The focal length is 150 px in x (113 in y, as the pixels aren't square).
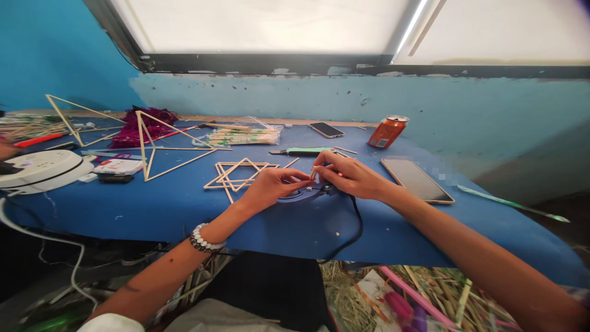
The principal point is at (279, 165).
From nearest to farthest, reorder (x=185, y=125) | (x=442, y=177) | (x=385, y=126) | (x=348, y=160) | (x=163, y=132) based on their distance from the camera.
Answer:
1. (x=348, y=160)
2. (x=442, y=177)
3. (x=385, y=126)
4. (x=163, y=132)
5. (x=185, y=125)

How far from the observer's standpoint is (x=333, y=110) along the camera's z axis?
0.677 metres

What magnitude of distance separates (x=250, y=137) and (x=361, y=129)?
1.407 ft

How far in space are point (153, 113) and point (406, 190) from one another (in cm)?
89.7

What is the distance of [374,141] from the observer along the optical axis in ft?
1.479

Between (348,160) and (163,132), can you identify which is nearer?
(348,160)

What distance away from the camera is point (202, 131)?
561 millimetres

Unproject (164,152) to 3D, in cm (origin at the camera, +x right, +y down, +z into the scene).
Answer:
(-34.3, -5.3, 43.5)

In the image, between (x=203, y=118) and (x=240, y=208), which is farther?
(x=203, y=118)

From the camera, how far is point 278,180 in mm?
245

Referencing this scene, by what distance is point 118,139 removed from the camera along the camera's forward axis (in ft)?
1.443

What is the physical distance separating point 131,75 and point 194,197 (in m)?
0.842

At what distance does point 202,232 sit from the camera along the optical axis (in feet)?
0.722

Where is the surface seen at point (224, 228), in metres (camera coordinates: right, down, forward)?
(-0.084, 0.125, 0.222)

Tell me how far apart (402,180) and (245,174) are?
1.190 feet

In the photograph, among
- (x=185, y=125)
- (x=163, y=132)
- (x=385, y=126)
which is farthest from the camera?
(x=185, y=125)

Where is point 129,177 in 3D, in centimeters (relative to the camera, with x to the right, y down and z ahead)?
(-34.9, 3.5, 33.8)

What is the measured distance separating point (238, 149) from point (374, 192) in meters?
0.371

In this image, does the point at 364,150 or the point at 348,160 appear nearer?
the point at 348,160

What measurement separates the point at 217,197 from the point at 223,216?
0.252ft

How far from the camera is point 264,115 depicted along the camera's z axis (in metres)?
0.728

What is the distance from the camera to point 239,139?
1.545 feet

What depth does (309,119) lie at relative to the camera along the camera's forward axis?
0.724m
